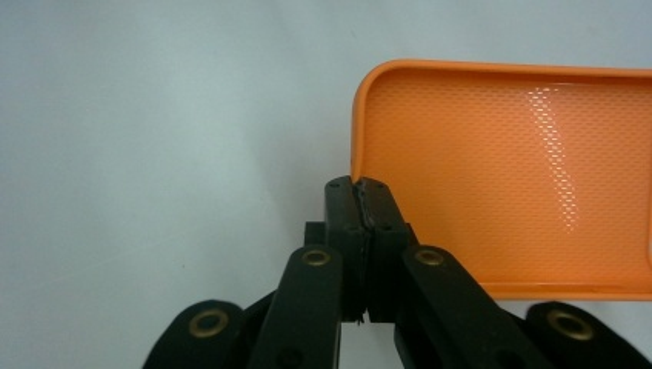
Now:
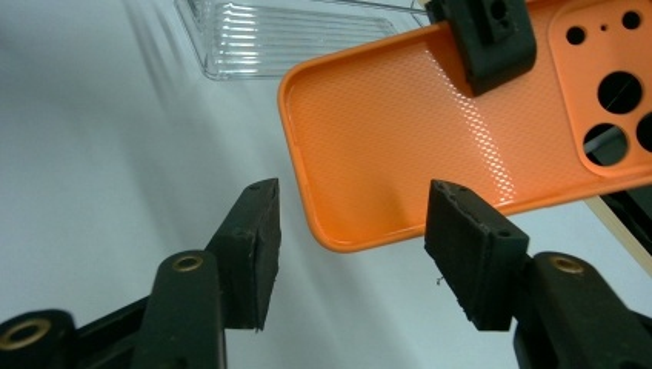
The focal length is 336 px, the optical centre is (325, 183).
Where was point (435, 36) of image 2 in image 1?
moved
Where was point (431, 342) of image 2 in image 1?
hidden
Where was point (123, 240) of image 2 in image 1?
[114, 136]
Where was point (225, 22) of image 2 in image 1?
out of view
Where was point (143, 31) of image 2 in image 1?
out of view
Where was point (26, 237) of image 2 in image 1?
[15, 133]
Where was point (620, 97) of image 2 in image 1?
out of view
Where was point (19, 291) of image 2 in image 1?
[14, 189]
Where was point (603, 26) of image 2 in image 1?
out of view
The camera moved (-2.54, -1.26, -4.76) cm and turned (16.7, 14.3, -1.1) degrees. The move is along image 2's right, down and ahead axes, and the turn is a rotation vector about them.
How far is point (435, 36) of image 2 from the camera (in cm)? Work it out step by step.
Same point in image 1: it moved, so can't triangulate
Depth by eye ≈ 12.5 cm
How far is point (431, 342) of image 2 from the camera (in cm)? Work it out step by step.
Same point in image 1: hidden, so can't triangulate
Depth by eye ≈ 20.5 cm
